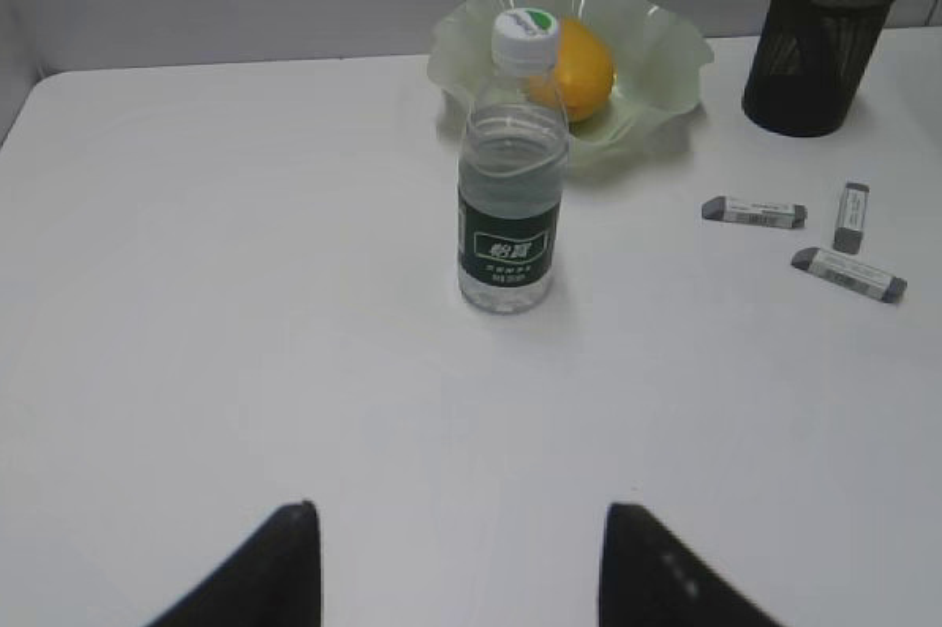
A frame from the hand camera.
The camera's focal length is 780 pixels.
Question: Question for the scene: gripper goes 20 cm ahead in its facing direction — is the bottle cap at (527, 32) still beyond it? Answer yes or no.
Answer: Yes.

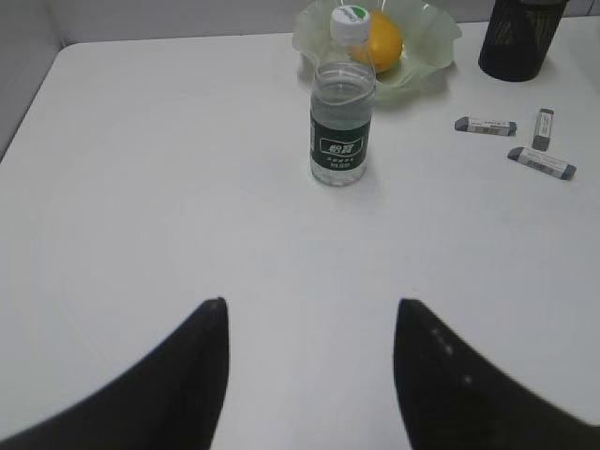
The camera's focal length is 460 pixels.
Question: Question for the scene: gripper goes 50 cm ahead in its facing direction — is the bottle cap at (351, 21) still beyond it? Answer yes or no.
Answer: No.

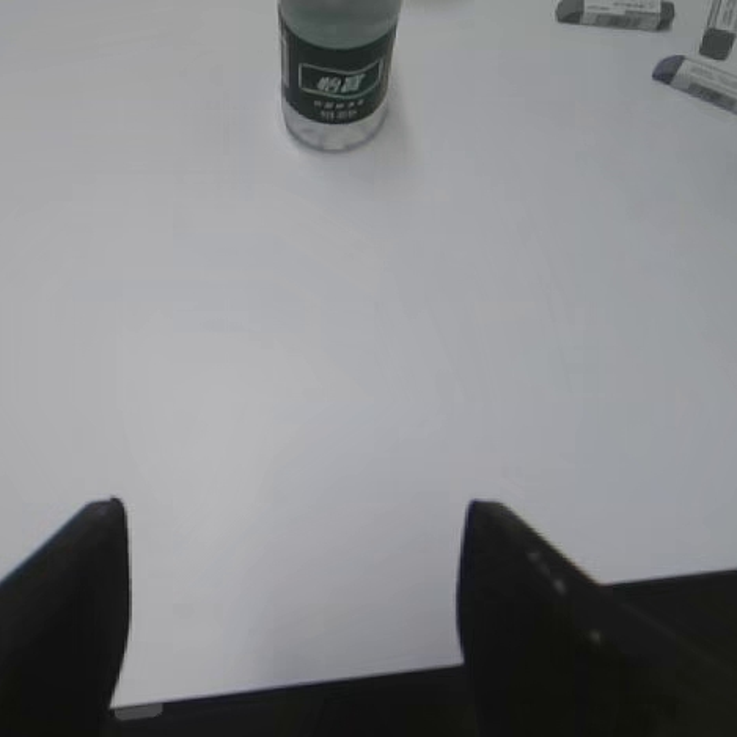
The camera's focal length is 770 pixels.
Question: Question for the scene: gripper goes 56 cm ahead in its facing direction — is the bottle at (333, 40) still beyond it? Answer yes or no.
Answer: No.

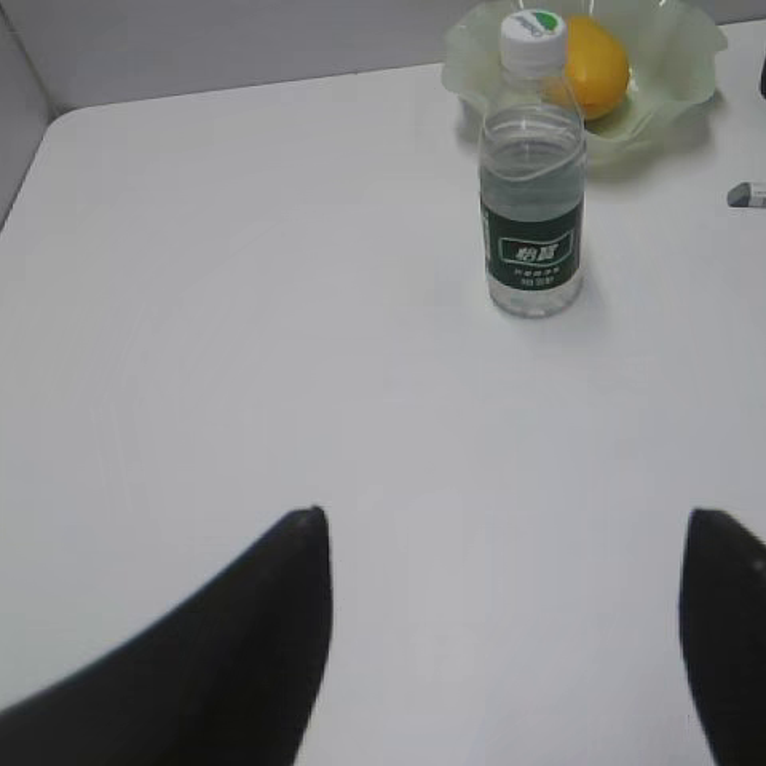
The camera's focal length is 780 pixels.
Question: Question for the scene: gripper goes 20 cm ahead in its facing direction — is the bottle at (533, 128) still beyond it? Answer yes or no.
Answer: Yes.

